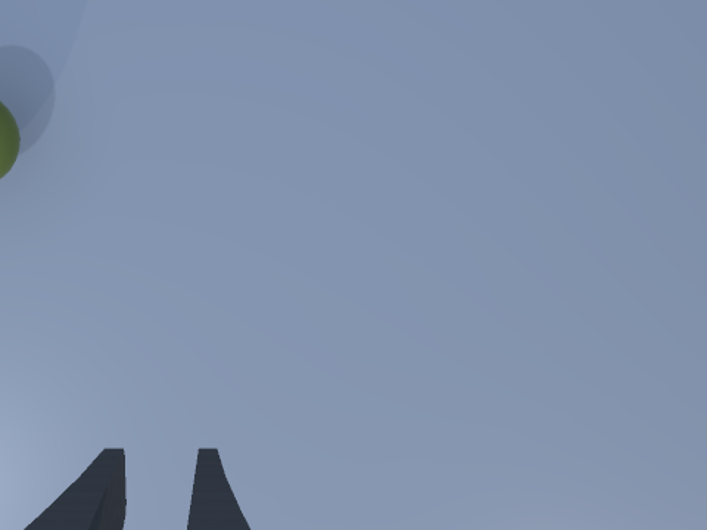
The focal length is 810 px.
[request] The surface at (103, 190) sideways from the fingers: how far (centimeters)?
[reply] 4.8 centimeters left, more or less.
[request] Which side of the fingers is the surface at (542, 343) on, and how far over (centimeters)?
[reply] 14.8 centimeters right.
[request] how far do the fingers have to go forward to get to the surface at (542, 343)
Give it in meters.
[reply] Approximately 0.243 meters.
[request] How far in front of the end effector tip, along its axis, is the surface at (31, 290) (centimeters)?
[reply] That'd be 25.0 centimeters.
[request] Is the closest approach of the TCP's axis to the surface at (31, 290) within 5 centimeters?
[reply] nope
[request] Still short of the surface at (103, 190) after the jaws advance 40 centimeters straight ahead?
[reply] nope
